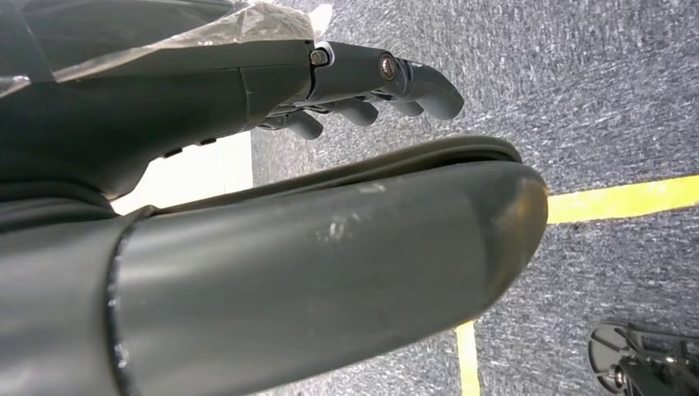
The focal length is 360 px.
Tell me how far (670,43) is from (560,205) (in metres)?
0.248

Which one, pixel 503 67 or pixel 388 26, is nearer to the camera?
pixel 503 67

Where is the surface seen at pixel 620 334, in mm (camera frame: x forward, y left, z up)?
(487, -374, -193)

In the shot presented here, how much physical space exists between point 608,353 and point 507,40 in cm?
51.7

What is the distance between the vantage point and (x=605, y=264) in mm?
513

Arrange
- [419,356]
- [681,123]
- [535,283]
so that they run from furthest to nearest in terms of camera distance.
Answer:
[419,356], [535,283], [681,123]

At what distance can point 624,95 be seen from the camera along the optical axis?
48.9cm

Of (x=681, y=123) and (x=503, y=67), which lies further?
(x=503, y=67)

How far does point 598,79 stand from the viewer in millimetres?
512

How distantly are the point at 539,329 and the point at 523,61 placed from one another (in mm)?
450

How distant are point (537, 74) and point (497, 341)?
473 millimetres

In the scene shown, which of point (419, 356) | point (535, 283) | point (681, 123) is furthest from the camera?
point (419, 356)

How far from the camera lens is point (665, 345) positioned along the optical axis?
45.4 centimetres

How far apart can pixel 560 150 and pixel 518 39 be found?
0.682 feet

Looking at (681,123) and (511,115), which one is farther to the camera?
(511,115)

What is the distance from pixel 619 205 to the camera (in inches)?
19.61

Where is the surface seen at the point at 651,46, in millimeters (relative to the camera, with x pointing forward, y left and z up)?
(465, -398, 196)

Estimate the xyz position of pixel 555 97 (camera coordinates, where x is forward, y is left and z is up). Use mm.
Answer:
(559, -326, 154)

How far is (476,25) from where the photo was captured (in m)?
0.668

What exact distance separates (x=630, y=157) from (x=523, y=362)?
0.372 metres

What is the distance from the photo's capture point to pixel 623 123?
490 millimetres

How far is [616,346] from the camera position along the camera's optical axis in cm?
49.0

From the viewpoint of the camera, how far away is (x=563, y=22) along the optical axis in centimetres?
54.9
